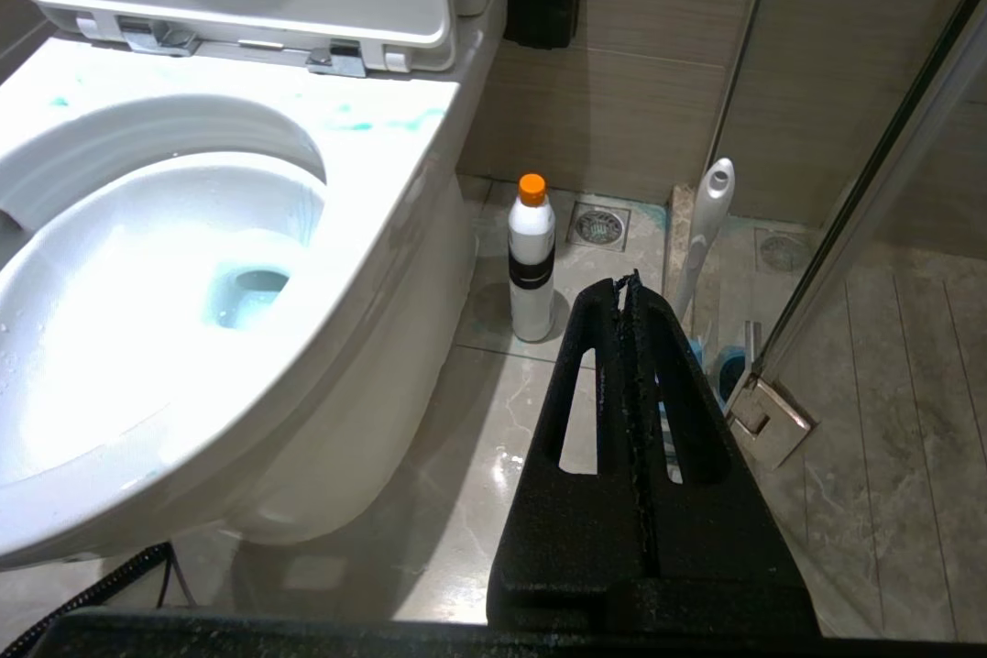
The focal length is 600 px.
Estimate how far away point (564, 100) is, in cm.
93.3
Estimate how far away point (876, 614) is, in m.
0.68
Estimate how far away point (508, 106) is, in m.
0.96
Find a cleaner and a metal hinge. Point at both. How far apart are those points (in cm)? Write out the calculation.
Cleaner: pixel (531, 259), depth ≈ 74.3 cm
Metal hinge: pixel (768, 420), depth ≈ 50.5 cm
Difference in the image plane ≈ 27.0 cm
Depth difference = 74.3 − 50.5 = 23.8 cm
Distance = √(difference in the image plane² + depth difference²) = √(27.0² + 23.8²) = 36.0 cm
